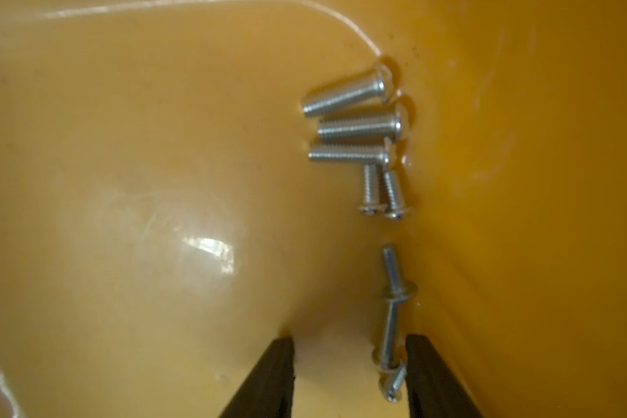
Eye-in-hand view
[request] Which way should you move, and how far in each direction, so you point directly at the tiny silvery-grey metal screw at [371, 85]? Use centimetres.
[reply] right: 0.5, then up: 7.6
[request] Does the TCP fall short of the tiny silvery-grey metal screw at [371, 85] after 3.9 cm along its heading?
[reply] no
